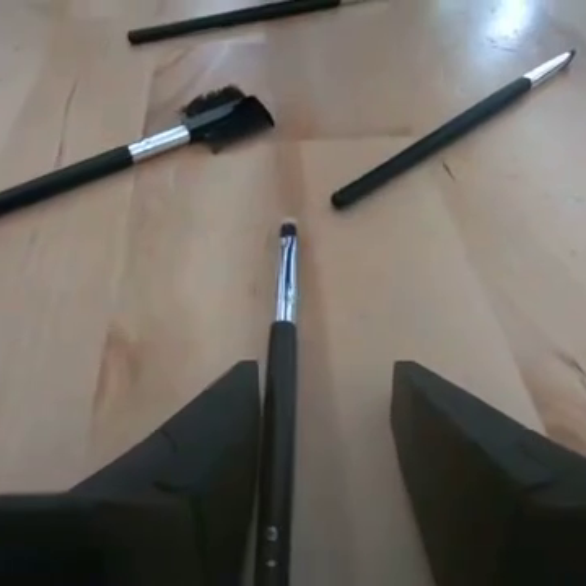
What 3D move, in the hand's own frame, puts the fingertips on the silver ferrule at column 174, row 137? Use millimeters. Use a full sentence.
The TCP reaches the silver ferrule at column 174, row 137 after a tool-frame translation of 40 millimeters left, 46 millimeters up and 56 millimeters forward.
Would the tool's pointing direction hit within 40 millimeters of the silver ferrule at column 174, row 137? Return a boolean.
false
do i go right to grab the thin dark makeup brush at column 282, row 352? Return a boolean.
false
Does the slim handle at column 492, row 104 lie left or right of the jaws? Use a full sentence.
Relative to the end effector, the slim handle at column 492, row 104 falls on the right.
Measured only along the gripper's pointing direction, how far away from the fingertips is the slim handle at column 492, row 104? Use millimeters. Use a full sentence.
The axial distance from the jaws to the slim handle at column 492, row 104 is 68 millimeters.
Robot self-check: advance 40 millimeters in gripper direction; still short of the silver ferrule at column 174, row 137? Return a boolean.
true
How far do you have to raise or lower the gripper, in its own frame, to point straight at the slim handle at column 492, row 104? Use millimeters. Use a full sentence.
Measured in the wrist cam image, the slim handle at column 492, row 104's vertical distance from the end effector's aim line is 54 millimeters up.
